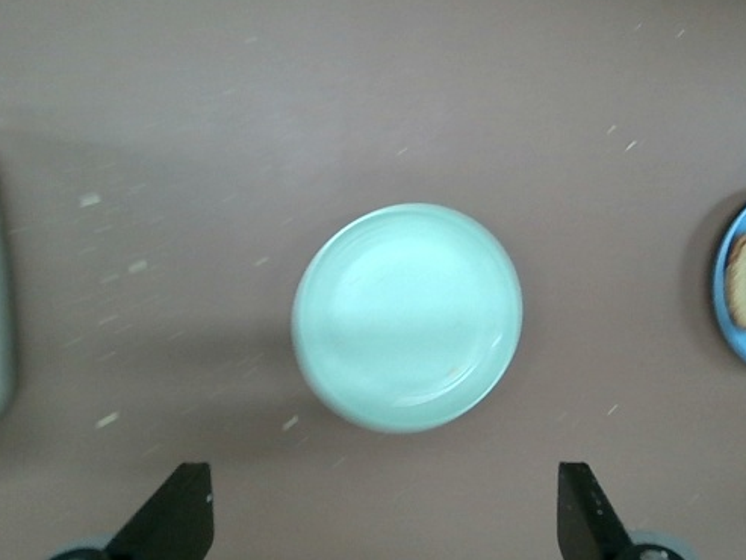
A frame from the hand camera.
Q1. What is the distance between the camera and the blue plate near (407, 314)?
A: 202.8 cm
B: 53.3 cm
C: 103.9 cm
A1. B

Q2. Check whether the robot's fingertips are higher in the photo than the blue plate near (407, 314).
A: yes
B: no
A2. B

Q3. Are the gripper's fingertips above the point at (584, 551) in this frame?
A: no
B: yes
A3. B

